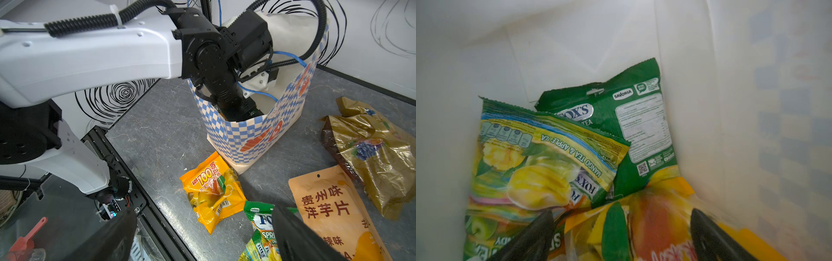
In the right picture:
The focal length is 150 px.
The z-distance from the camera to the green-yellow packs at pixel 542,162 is 129 millimeters.
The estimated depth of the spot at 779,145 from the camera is 74 millimeters.
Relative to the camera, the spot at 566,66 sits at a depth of 152 millimeters.
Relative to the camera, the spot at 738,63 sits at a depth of 78 millimeters.
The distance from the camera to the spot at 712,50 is 92 millimeters.
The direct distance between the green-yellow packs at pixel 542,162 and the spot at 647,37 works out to 162 millimeters.
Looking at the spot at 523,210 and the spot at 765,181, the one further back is the spot at 523,210.
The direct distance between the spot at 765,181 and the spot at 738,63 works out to 67 millimeters.
